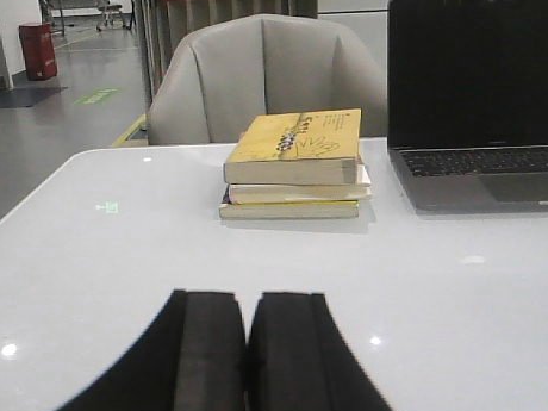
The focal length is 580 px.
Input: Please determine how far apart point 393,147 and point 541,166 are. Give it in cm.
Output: Best guess: 18.6 centimetres.
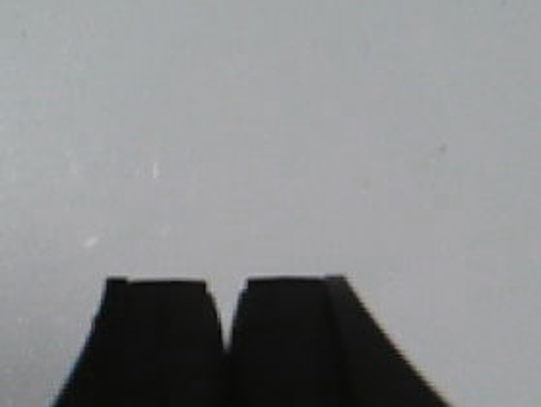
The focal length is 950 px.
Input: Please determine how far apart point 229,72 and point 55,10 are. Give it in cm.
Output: Best guess: 7.7 centimetres.
